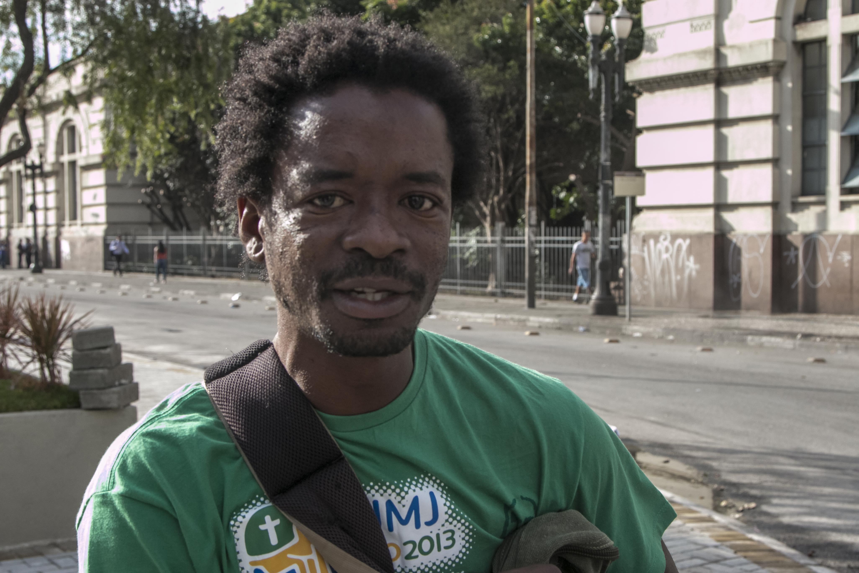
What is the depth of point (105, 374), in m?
5.223
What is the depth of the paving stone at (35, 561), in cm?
447.3
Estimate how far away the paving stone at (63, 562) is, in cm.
446.1
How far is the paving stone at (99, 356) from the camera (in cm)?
521.5
